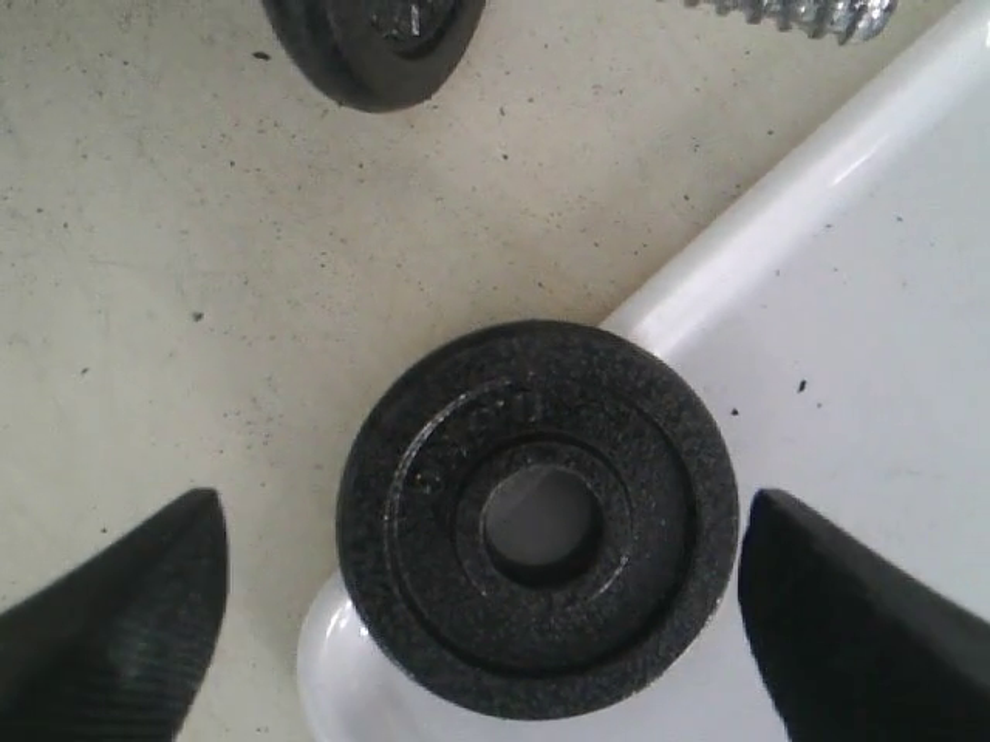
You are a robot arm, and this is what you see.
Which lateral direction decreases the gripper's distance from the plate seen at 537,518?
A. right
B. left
A
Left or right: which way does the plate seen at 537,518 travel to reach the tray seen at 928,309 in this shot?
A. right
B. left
A
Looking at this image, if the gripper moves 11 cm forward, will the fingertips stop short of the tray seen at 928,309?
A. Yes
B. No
B
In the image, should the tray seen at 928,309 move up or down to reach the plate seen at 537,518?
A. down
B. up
A
